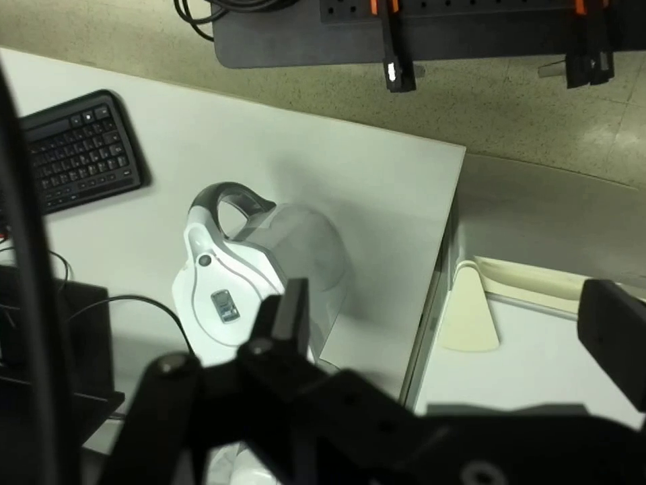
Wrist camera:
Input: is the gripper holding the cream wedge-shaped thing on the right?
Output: no, it isn't
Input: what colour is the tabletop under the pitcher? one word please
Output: white
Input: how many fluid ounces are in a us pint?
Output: 16 fluid ounces
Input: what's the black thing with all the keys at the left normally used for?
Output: it's used for typing on a computer.
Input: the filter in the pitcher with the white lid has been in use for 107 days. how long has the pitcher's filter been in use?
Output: it's been in use for 107 days.
Input: Okay, how far behind pixel (645, 26) does pixel (439, 372) sit?
Output: 15.6 cm
Input: If you measured from the camera, would pixel (80, 115) or pixel (594, 122) be closer?
Output: pixel (80, 115)
